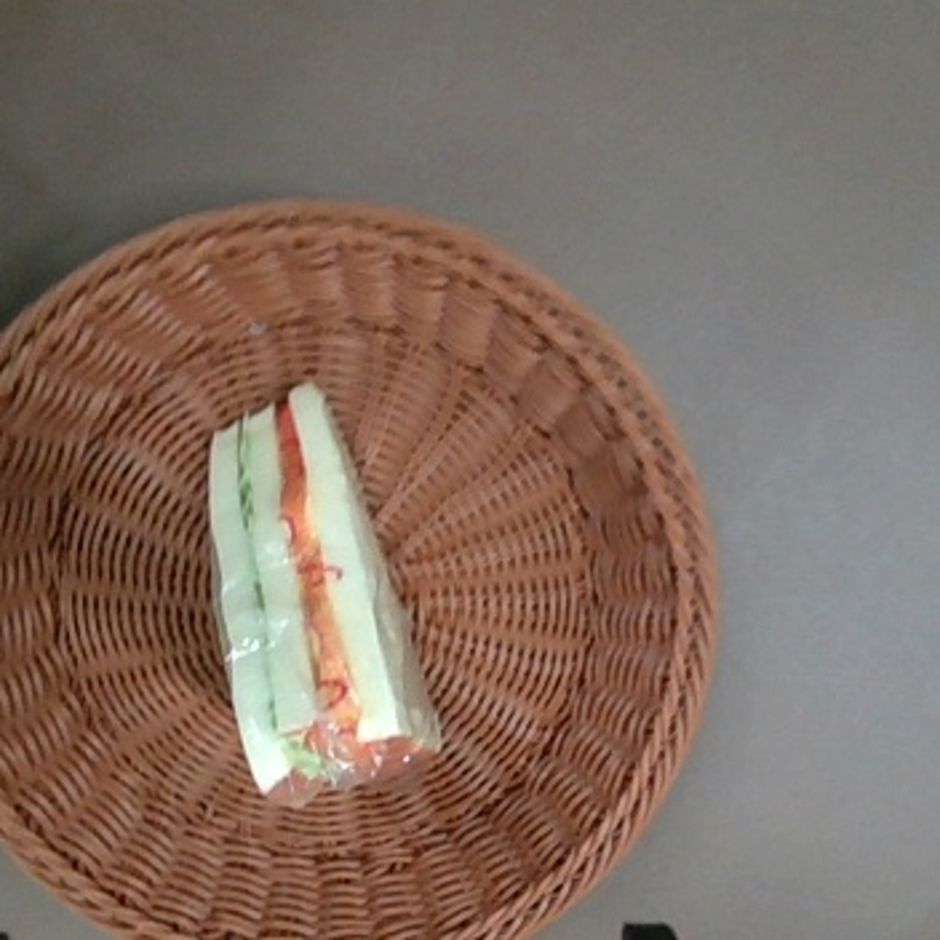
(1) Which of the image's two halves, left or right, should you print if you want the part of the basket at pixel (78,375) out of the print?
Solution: Right
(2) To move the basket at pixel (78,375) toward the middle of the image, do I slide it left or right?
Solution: Right
